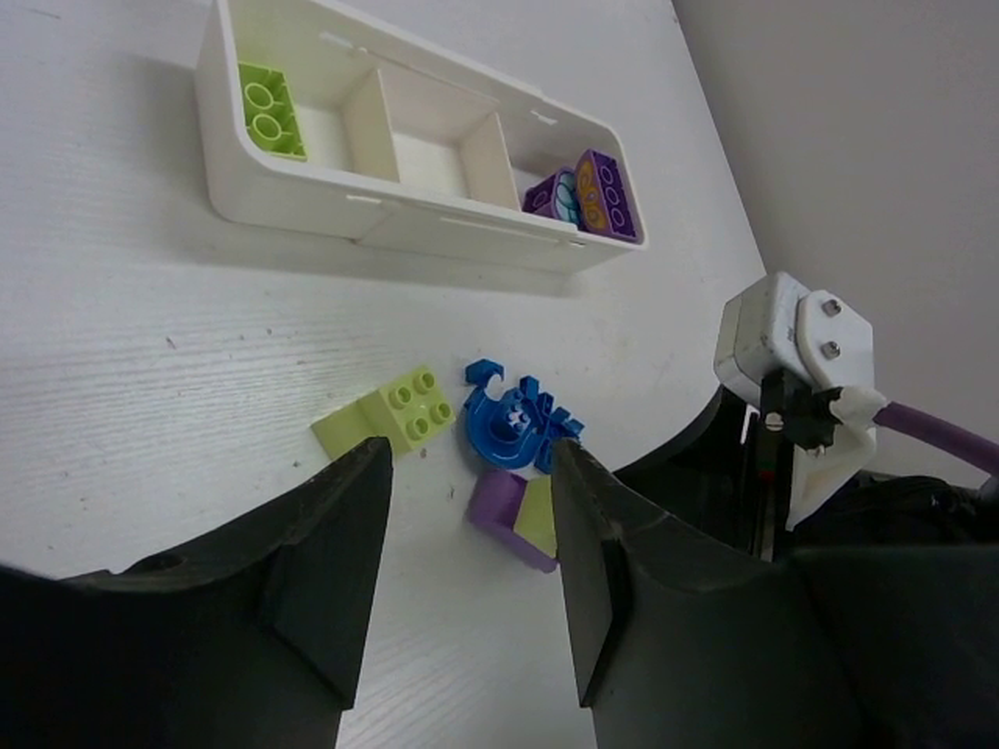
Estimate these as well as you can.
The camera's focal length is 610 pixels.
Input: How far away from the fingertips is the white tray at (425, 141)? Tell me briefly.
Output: 29 centimetres from the fingertips.
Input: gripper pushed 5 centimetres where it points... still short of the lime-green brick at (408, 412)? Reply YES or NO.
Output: YES.
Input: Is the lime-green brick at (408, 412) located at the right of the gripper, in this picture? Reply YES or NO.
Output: NO.
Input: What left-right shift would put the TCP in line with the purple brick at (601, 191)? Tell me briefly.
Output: Probably 7 centimetres right.
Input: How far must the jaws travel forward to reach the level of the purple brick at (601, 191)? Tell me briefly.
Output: 27 centimetres forward.
